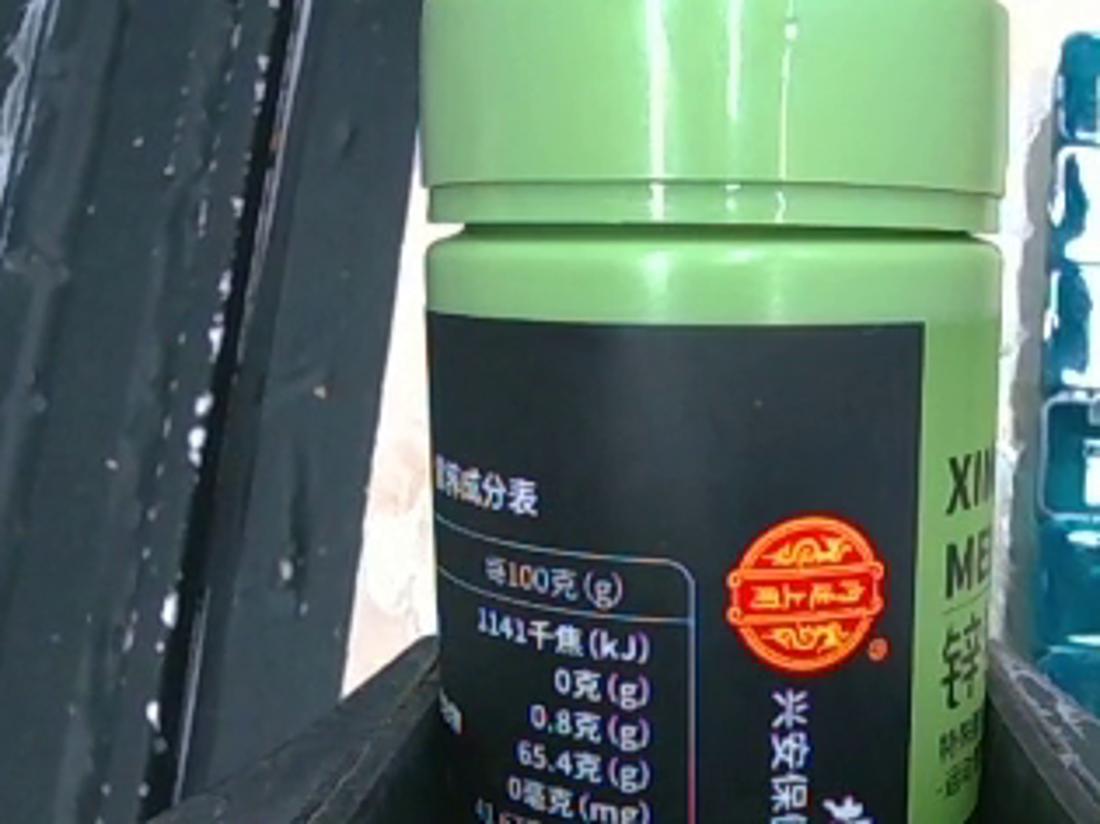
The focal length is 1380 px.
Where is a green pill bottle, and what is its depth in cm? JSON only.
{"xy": [714, 169], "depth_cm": 9.5}
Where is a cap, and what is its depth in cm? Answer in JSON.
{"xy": [612, 89], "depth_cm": 9.5}
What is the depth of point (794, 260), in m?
0.097
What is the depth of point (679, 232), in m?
0.097
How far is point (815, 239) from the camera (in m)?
0.098
